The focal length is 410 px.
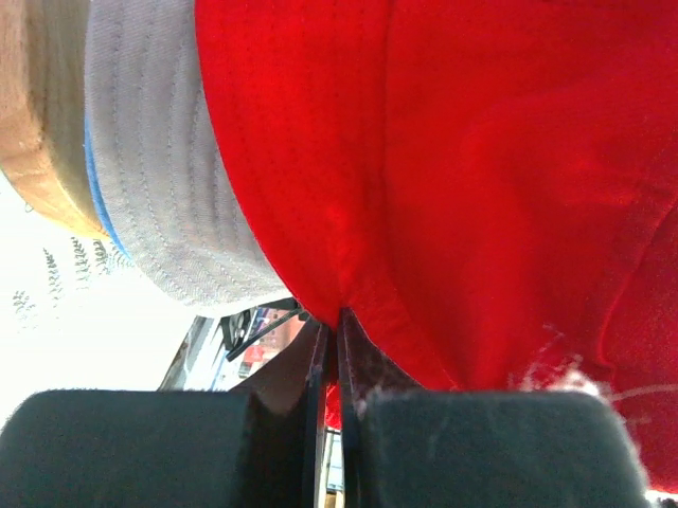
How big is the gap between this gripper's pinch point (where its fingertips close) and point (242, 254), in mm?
39

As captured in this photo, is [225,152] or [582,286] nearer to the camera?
[225,152]

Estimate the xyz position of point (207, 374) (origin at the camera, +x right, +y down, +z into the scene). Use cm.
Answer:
(-14.0, 11.9, 42.5)

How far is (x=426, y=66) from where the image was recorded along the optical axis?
0.424 ft

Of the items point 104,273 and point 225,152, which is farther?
point 104,273

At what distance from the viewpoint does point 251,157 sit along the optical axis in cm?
12.0

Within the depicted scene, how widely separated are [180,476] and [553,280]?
0.534ft

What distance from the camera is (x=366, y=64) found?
0.400ft

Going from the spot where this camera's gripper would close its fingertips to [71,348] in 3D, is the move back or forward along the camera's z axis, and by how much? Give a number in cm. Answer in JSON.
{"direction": "forward", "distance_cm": 5.9}

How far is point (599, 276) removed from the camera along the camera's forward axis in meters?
0.156

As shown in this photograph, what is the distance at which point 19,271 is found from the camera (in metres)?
0.171

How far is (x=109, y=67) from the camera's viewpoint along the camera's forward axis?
4.16 inches

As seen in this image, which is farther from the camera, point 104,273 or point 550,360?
point 104,273

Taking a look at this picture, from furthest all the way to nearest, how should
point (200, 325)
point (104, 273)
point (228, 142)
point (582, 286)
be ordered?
point (200, 325) → point (104, 273) → point (582, 286) → point (228, 142)

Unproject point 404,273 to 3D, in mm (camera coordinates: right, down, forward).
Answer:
(23, 5, 156)

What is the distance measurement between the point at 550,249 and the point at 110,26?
160 mm

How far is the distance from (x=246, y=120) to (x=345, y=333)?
66 millimetres

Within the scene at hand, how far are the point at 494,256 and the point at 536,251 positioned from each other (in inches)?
0.69

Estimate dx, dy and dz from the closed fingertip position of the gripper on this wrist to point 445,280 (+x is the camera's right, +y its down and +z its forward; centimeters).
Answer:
(4.3, -1.0, 0.9)

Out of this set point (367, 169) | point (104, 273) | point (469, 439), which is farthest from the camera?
point (104, 273)

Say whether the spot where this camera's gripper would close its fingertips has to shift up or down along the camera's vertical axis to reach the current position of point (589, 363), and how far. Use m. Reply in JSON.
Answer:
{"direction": "down", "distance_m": 0.023}

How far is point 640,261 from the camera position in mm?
151

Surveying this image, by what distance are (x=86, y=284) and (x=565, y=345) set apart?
0.759 ft

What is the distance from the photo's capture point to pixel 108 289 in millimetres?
235

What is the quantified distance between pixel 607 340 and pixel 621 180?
6.2 centimetres

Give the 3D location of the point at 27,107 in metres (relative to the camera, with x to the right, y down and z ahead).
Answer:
(-0.109, -0.053, 0.140)

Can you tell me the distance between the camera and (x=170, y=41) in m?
0.107
